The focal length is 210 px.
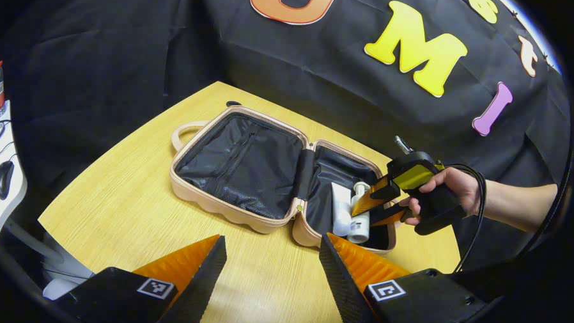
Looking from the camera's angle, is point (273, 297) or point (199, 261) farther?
point (273, 297)

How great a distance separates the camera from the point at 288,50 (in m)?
0.57

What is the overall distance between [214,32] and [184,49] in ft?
0.47

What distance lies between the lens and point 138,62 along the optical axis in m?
0.48

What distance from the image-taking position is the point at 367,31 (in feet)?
1.54

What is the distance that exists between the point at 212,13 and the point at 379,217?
0.85 meters

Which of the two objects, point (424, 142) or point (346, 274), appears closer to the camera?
point (346, 274)

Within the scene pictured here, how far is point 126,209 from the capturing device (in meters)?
0.24

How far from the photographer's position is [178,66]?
2.051 feet

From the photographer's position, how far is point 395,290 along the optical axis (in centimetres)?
6.1

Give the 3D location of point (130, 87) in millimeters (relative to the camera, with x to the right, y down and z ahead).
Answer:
(-569, -303, 528)

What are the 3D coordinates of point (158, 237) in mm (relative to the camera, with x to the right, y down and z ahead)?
(-188, 130, 236)

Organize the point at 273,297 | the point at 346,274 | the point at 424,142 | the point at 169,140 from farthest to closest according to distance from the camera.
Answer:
the point at 424,142 → the point at 169,140 → the point at 273,297 → the point at 346,274

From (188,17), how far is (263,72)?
0.39 meters

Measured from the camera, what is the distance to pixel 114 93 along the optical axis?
489 millimetres

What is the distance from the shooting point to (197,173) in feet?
0.98

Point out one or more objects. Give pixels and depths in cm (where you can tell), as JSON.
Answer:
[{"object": "table", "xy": [127, 209], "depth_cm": 23.8}, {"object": "bottle", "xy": [360, 219], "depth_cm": 39.8}, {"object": "mouse", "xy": [3, 177]}, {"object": "suitcase", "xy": [229, 212], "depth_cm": 29.0}]

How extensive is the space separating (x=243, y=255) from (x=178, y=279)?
226 millimetres
